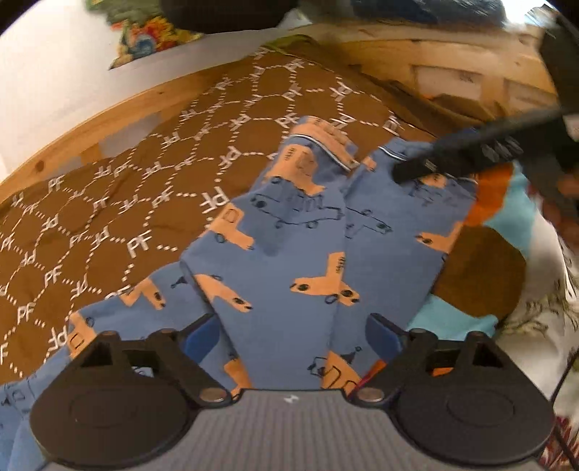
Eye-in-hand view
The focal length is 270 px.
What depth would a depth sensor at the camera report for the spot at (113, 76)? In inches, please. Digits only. 15.3
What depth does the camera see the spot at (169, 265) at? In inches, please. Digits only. 8.4
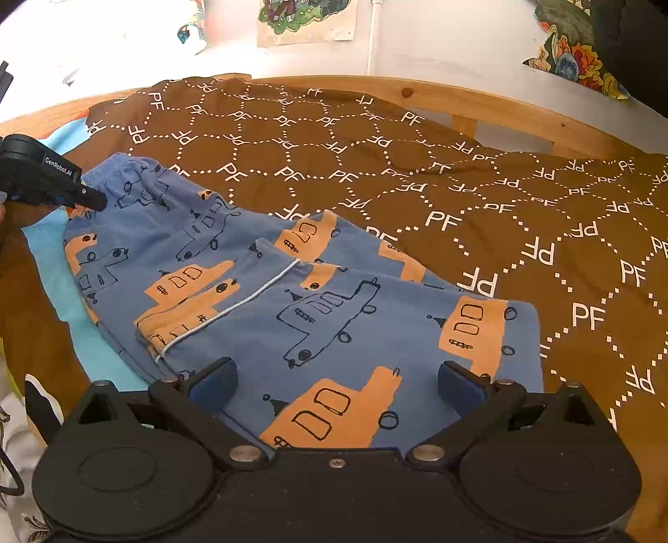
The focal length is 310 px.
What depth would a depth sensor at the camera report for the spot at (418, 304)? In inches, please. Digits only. 8.6
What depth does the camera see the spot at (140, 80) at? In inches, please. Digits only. 24.5
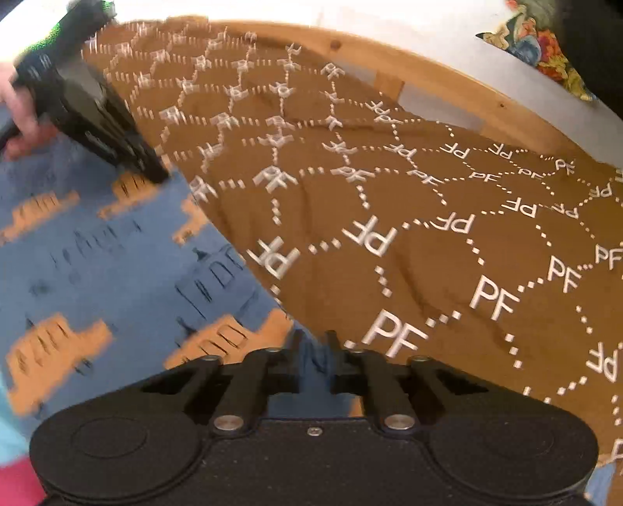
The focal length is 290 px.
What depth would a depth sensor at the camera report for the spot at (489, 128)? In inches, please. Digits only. 13.6
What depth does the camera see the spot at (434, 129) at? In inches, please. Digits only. 13.1
